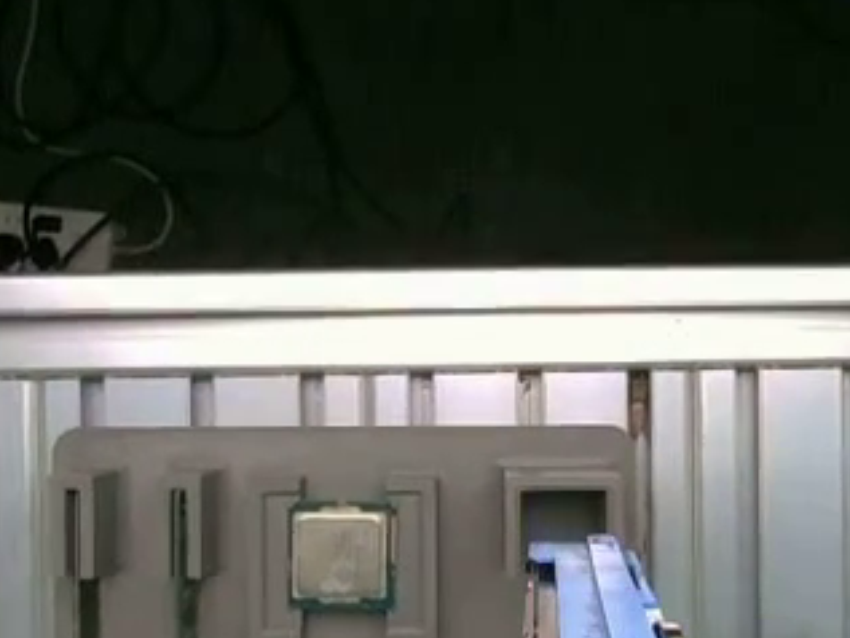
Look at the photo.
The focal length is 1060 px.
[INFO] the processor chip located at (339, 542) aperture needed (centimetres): 3.4
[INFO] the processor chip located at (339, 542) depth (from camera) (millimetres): 368
